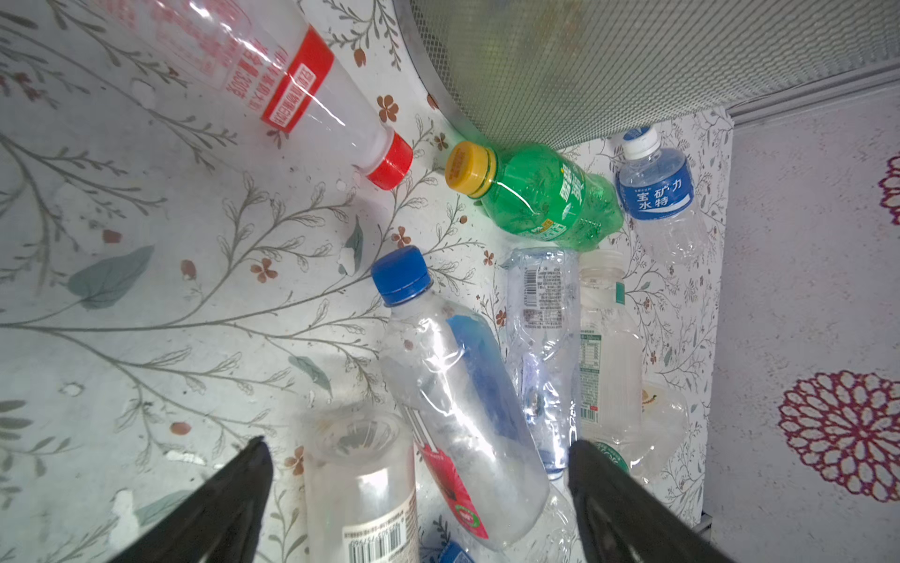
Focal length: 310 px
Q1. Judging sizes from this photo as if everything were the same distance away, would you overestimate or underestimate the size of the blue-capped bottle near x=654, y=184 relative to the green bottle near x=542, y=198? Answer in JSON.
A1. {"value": "underestimate"}

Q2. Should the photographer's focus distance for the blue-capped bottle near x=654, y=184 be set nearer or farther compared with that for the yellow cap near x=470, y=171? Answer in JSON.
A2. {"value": "farther"}

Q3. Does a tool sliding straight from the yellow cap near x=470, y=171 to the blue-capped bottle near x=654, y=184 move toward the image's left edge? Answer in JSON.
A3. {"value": "no"}

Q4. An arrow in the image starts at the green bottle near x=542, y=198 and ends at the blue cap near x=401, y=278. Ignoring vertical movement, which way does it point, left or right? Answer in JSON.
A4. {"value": "left"}

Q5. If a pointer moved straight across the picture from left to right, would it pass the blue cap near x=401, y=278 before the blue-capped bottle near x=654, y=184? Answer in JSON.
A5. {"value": "yes"}

